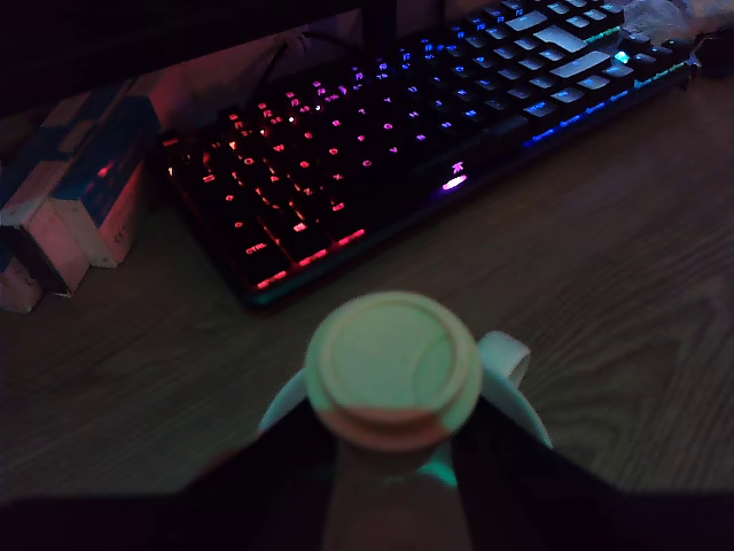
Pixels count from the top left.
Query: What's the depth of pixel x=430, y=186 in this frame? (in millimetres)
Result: Maybe 288 mm.
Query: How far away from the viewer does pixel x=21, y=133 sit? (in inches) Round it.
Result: Roughly 12 in.
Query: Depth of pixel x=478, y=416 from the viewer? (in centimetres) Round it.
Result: Close to 10 cm.
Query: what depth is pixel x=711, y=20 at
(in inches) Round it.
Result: It's roughly 15 in from the lens.
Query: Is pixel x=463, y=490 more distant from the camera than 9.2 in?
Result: No
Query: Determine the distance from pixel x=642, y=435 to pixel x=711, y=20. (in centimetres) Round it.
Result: Best guess: 34 cm.
